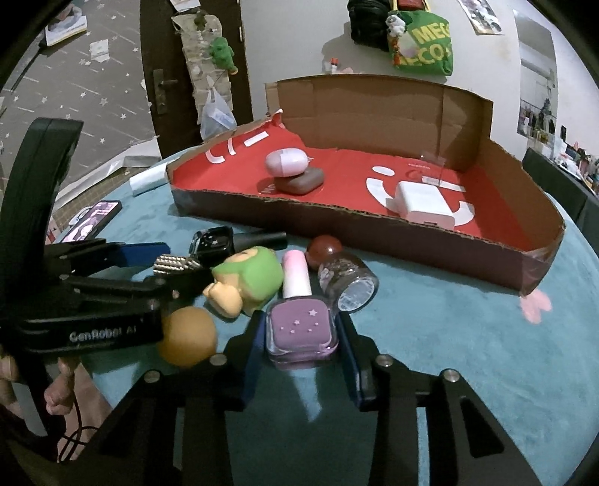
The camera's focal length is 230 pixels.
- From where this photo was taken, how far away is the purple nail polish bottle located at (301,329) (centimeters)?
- 10.5 centimeters
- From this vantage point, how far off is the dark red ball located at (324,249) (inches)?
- 5.7 inches
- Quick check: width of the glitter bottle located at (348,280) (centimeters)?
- 3.7 centimeters
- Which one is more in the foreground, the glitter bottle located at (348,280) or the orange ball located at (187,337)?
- the orange ball
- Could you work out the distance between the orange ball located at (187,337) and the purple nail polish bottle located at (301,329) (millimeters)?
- 55 millimeters
